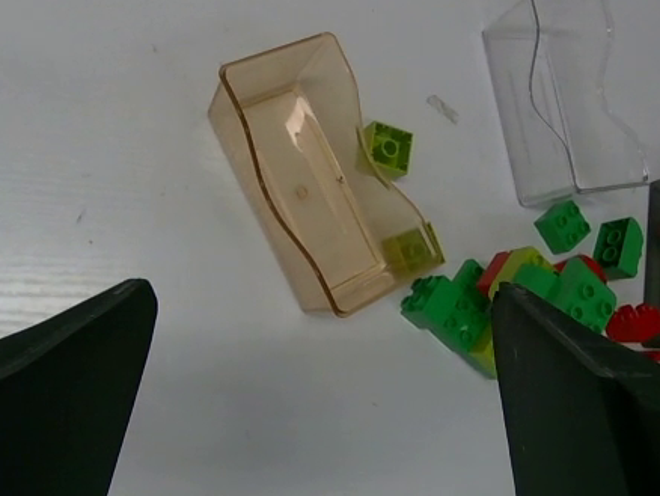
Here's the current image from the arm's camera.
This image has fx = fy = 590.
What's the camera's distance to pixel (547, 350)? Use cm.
10.2
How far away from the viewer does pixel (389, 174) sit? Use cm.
42.1
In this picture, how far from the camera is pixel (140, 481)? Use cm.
34.6
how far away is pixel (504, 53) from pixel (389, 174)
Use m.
0.166
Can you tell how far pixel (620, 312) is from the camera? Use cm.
48.0
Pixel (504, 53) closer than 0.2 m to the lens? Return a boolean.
False
